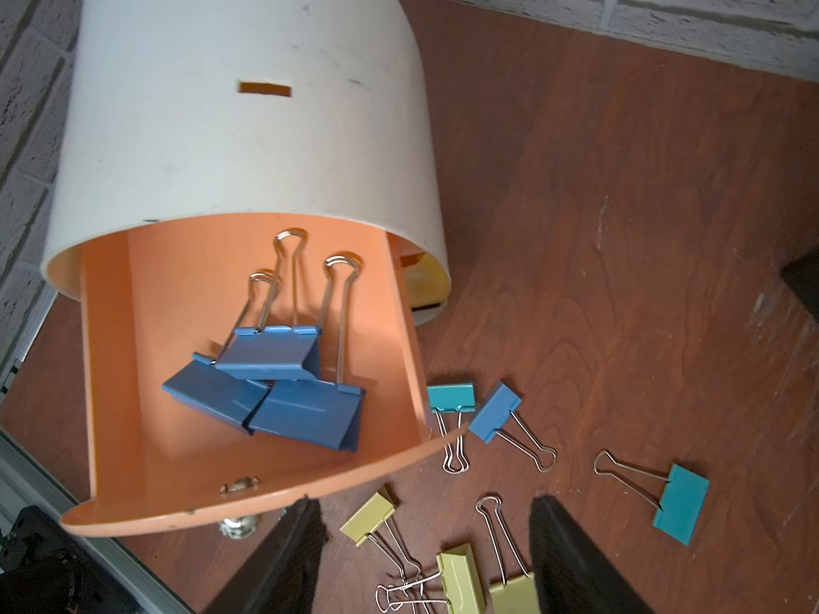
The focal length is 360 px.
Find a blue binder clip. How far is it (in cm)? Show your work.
Pixel: (503, 402)
Endpoints: (482, 404), (556, 458)
Apparent size = √((556 − 482)² + (458 − 404)²) = 92 px
True size ≈ 8.1 cm
Depth = focal length × true size / apparent size = 360 × 8.1 / 92 = 31.7 cm
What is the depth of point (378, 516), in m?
0.341
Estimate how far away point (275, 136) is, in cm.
15.3
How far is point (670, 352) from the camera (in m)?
0.320
